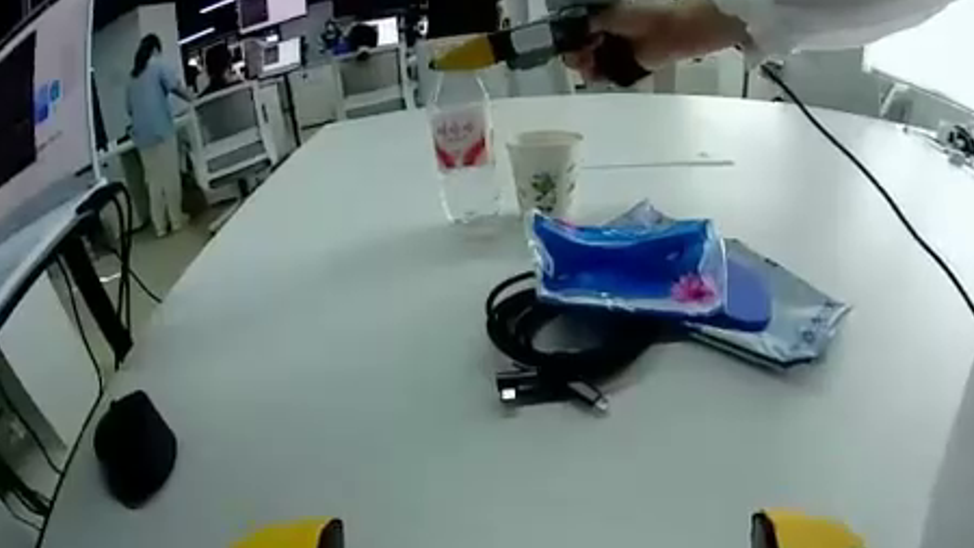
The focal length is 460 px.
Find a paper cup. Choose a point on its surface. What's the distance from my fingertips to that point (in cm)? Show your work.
Where the fingertips would meet: at (539, 497), depth ≈ 12.4 cm
Paper cup: at (544, 157), depth ≈ 39.3 cm
Ahead = object depth - fingertip depth = 39.3 - 12.4 = 26.9 cm
Right of the fingertips ≈ -0.1 cm
Down from the fingertips ≈ -19.8 cm
Straight-line distance = sqrt(ahead^2 + right^2 + down^2) = sqrt(26.9^2 + (-0.1)^2 + (-19.8)^2) = 33.4 cm
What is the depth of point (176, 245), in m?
2.352
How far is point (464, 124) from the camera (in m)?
0.356
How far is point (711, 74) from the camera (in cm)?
308.8
